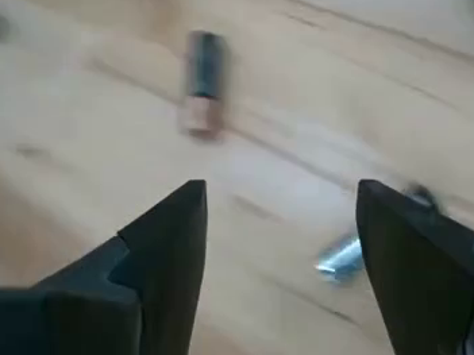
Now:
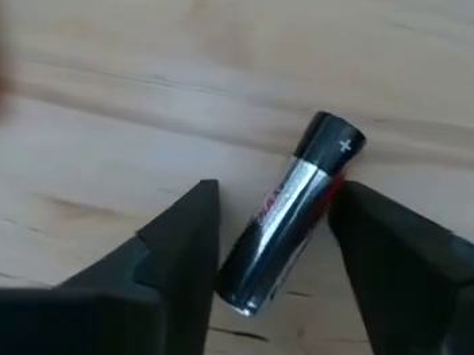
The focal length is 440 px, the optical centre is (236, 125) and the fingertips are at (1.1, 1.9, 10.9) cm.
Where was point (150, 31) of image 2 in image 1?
[317, 110]
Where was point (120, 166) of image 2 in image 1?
[280, 188]
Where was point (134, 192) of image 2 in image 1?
[284, 205]
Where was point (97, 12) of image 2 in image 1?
[289, 92]
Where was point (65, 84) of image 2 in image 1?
[260, 132]
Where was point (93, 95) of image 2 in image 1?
[275, 142]
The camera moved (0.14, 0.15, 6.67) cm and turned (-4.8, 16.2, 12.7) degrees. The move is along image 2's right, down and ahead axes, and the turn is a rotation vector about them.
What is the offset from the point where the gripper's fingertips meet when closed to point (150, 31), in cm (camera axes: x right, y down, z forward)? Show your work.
Match in image 1: (317, 110)
Lens distortion: small
With the camera's turn undone = (317, 110) rotated by (4.8, -16.2, -12.7) degrees = (183, 70)
Parallax in y = 70 - 31 = 39 px
Pixels from centre = 70 - 125 = -55 px
Depth = (focal length · move down - pixels from centre · move ahead) / parallax = (440 · 0.15 - (-55) · 6.67) / 39 = (66 - (-366.85)) / 39 = 432.85 / 39 = 11.1 cm
Right of the camera = (x - centre x) · depth / focal length = (150 - 236) · 11.1 / 440 = -2.2 cm
Down from the camera = (y - centre y) · depth / focal length = (31 - 125) · 11.1 / 440 = -2.4 cm
From the fingertips = (right, down, depth) - fingertips = (-2.2, -2.4, 11.1) - (1.1, 1.9, 10.9) = (-3.3, -4.3, 0.2) cm
If I closed now, would that point be between the fingertips? no
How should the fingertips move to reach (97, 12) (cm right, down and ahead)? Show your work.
Match in image 1: (289, 92)
Lens distortion: small
With the camera's turn undone = (289, 92) rotated by (4.8, -16.2, -12.7) degrees = (152, 57)
Parallax in x = 152 - 97 = 55 px
Pixels from centre = 152 - 236 = -84 px
Depth = (focal length · move right - pixels from centre · move ahead) / parallax = (440 · 0.14 - (-84) · 6.67) / 55 = (61.6 - (-560.28)) / 55 = 621.88 / 55 = 11.3 cm
Right of the camera = (x - centre x) · depth / focal length = (97 - 236) · 11.3 / 440 = -3.6 cm
Down from the camera = (y - centre y) · depth / focal length = (12 - 125) · 11.3 / 440 = -2.9 cm
From the fingertips = (right, down, depth) - fingertips = (-3.6, -2.9, 11.3) - (1.1, 1.9, 10.9) = (-4.7, -4.8, 0.4) cm
If I closed now, would that point be between the fingertips? no
